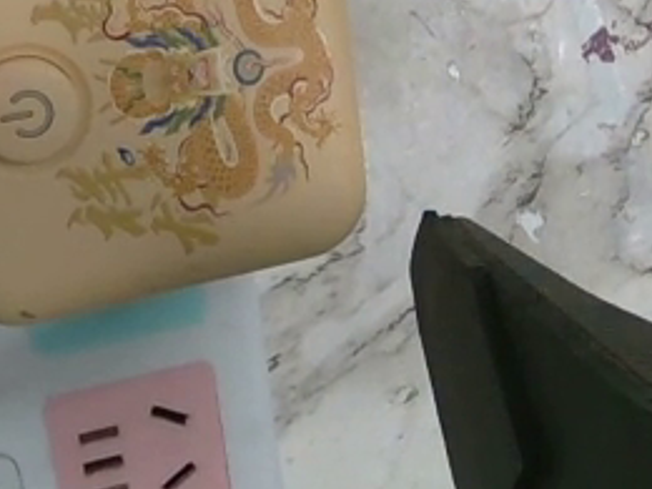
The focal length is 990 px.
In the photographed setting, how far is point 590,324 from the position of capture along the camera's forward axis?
10.6 centimetres

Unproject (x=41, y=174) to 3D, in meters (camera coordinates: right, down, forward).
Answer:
(-0.039, -0.010, 0.132)

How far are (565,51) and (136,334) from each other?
4.89 inches

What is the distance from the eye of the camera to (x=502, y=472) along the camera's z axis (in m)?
0.120

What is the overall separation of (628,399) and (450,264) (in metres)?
0.051

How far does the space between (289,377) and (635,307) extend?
0.310 ft

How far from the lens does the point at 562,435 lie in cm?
10.2

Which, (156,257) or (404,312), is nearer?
(156,257)

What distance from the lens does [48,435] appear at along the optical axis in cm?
18.9

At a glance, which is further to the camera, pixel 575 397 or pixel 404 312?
pixel 404 312

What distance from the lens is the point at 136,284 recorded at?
0.464ft

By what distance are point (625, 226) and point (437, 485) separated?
0.265ft

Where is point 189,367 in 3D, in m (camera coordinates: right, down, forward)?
(-0.027, 0.024, 0.196)

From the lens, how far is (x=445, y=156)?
0.237 meters

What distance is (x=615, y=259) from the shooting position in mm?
263

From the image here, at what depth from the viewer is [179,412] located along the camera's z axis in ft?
0.647

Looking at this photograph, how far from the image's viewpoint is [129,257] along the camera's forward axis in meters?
0.140

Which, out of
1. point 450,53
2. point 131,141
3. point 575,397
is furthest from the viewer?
point 450,53

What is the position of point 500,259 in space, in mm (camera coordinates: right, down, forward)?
(21, 1, 126)

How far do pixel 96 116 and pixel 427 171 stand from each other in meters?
0.118

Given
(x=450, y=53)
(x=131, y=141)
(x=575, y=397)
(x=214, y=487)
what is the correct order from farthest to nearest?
(x=450, y=53) → (x=214, y=487) → (x=131, y=141) → (x=575, y=397)

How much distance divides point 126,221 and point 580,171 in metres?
0.146

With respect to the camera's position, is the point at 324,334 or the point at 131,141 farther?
the point at 324,334
